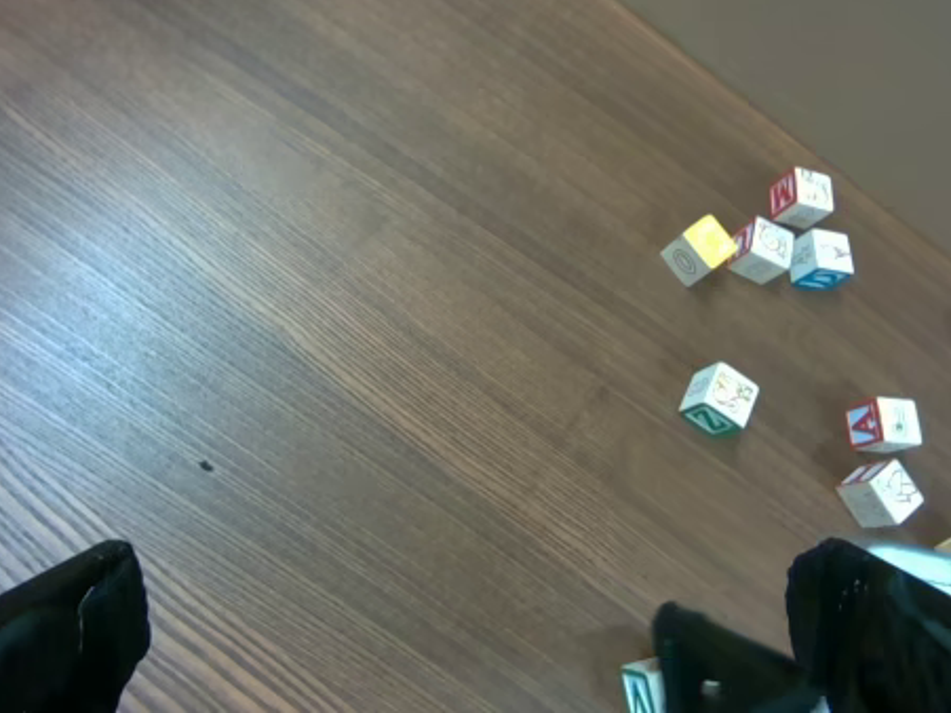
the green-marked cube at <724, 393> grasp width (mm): 39
